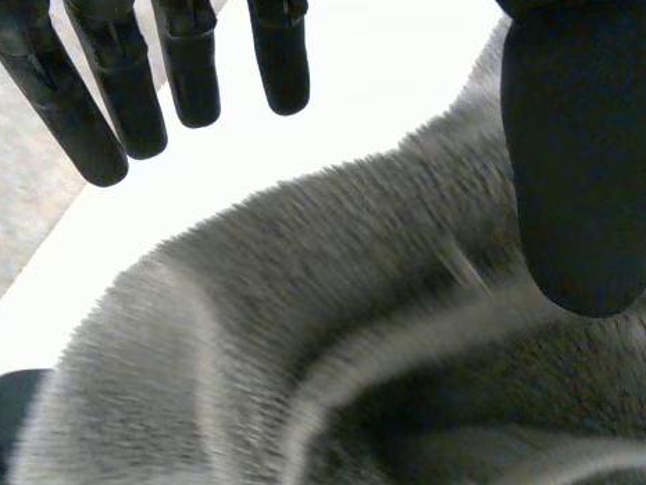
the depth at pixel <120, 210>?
471 mm
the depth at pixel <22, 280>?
517 mm
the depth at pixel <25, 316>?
458 mm
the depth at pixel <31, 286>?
490 mm
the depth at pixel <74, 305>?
412 mm
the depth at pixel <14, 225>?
525 mm
